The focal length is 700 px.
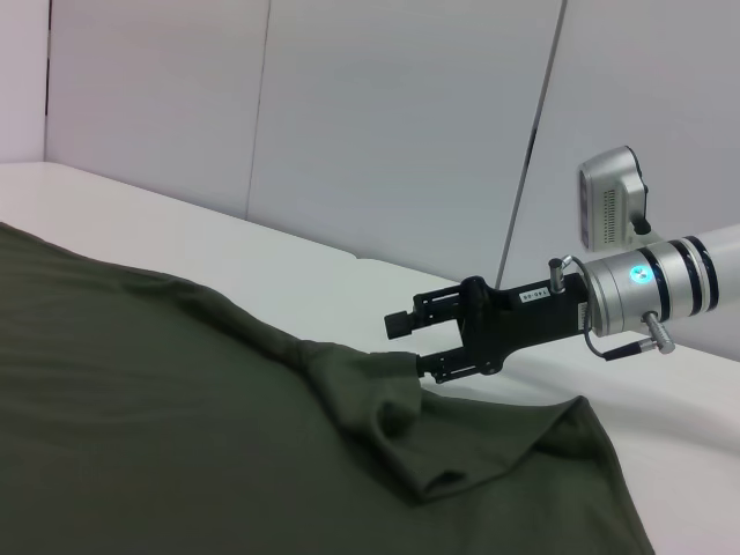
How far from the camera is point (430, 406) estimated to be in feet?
1.706

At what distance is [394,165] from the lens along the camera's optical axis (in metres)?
0.889

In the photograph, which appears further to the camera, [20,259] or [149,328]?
[20,259]

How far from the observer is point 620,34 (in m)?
0.752

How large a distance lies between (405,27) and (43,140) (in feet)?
2.028

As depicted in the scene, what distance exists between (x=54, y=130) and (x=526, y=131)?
73.3 centimetres

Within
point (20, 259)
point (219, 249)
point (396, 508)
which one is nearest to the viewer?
point (396, 508)

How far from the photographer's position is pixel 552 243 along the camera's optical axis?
2.704 feet

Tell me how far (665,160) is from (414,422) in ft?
1.473

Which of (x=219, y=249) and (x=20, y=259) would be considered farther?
(x=219, y=249)

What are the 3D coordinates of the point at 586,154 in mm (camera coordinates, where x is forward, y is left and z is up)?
(790, -250, 143)

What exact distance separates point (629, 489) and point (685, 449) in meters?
0.096

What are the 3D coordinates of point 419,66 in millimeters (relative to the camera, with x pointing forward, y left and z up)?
(851, -69, 260)

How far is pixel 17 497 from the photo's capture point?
35.6cm

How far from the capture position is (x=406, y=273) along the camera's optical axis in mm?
877

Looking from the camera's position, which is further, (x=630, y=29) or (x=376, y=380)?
(x=630, y=29)

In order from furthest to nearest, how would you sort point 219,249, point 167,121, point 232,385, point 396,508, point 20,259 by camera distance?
point 167,121 → point 219,249 → point 20,259 → point 232,385 → point 396,508

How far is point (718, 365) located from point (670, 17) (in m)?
0.361

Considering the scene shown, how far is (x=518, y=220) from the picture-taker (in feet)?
2.743

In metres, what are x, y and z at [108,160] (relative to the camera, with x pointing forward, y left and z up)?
(1.085, 0.388, 0.187)

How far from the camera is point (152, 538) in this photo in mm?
344

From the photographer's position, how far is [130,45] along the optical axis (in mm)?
1023

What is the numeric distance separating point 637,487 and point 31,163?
0.988m
